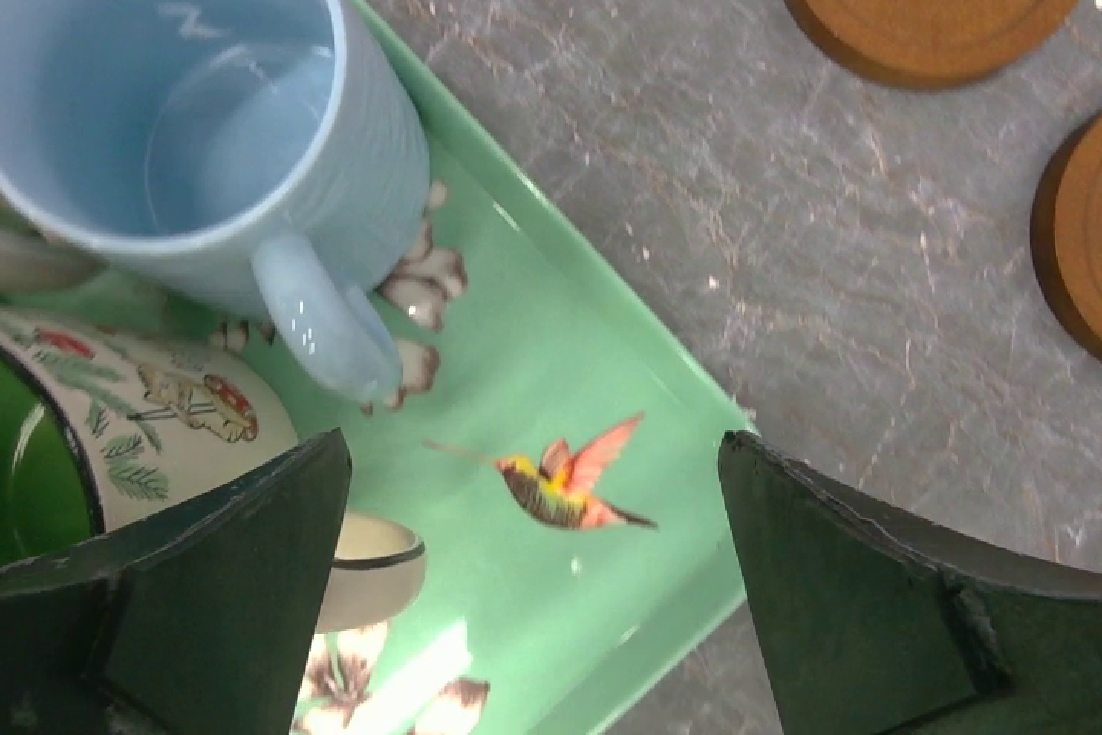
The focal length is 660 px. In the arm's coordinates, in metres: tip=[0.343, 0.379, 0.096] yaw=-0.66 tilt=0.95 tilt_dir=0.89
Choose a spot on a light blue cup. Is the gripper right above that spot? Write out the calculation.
Light blue cup: at (192, 130)
Spot straight below the gripper: (528, 432)
Gap right in the picture ~ -0.116 m
Gap up in the picture ~ 0.104 m
Picture right, in the arm's axes = (cos(yaw), sin(yaw)) = (cos(-0.66), sin(-0.66)) = (0.790, -0.613)
Picture up, in the arm's axes = (-sin(yaw), cos(yaw)) = (0.613, 0.790)
Move = gap right * picture right + gap up * picture up = -0.116 * (0.790, -0.613) + 0.104 * (0.613, 0.790) = (-0.028, 0.153) m
Goal = tip + move = (0.343, 0.379) + (-0.028, 0.153) = (0.315, 0.532) m
Distance to move = sqrt((-0.028)**2 + 0.153**2) = 0.156 m
Lined up (within 0.02 m)? 0.156 >= 0.02, so no
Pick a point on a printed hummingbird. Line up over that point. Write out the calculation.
Printed hummingbird: at (548, 486)
Spot straight below the gripper: (528, 432)
Gap right in the picture ~ 0.008 m
Gap up in the picture ~ -0.019 m
Picture right, in the arm's axes = (cos(yaw), sin(yaw)) = (cos(-0.66), sin(-0.66)) = (0.790, -0.613)
Picture up, in the arm's axes = (-sin(yaw), cos(yaw)) = (0.613, 0.790)
Move = gap right * picture right + gap up * picture up = 0.008 * (0.790, -0.613) + (-0.019) * (0.613, 0.790) = (-0.005, -0.020) m
Goal = tip + move = (0.343, 0.379) + (-0.005, -0.020) = (0.338, 0.359) m
Distance to move = sqrt((-0.005)**2 + (-0.020)**2) = 0.021 m
Lined up before the move (within 0.02 m)? 0.021 >= 0.02, so no
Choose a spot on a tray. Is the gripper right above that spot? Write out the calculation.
Tray: at (557, 613)
Spot straight below the gripper: (528, 432)
Gap right in the picture ~ 0.010 m
Gap up in the picture ~ -0.063 m
Picture right, in the arm's axes = (cos(yaw), sin(yaw)) = (cos(-0.66), sin(-0.66)) = (0.790, -0.613)
Picture up, in the arm's axes = (-sin(yaw), cos(yaw)) = (0.613, 0.790)
Move = gap right * picture right + gap up * picture up = 0.010 * (0.790, -0.613) + (-0.063) * (0.613, 0.790) = (-0.031, -0.056) m
Goal = tip + move = (0.343, 0.379) + (-0.031, -0.056) = (0.312, 0.323) m
Distance to move = sqrt((-0.031)**2 + (-0.056)**2) = 0.064 m
Lined up (within 0.02 m)? 0.064 >= 0.02, so no
